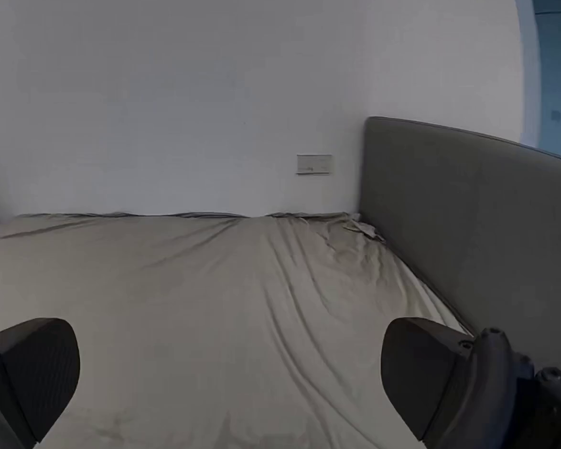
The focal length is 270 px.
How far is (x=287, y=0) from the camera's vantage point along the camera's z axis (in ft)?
3.126

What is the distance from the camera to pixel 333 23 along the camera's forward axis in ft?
3.389

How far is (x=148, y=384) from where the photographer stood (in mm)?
474

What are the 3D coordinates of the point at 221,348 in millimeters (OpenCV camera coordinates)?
(-130, 301, 603)

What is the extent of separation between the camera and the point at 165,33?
91.1 centimetres

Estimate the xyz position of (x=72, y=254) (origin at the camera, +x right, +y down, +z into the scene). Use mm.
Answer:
(-807, 142, 857)

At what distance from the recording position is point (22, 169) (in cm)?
99.6

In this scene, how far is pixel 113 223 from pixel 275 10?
49.85 inches

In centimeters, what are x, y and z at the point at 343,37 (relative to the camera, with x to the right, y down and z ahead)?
(33.9, -86.0, 106.9)

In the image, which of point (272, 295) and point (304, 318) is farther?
point (272, 295)

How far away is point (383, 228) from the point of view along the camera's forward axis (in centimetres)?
115.4

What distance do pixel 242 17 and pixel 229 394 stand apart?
4.404 feet

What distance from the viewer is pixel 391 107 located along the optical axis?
45.11 inches

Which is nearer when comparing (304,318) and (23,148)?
(304,318)

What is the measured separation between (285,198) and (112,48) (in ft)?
3.662

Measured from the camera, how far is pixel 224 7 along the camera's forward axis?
0.917 metres

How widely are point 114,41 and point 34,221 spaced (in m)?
1.039

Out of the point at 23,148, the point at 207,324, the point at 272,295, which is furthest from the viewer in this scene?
the point at 23,148

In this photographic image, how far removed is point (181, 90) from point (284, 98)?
1.535 feet

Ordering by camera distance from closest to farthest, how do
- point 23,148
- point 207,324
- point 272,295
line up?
point 207,324
point 272,295
point 23,148

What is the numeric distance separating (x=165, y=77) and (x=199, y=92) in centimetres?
17.6

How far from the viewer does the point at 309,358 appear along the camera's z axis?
59.9 centimetres

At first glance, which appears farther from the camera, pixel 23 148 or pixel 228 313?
pixel 23 148
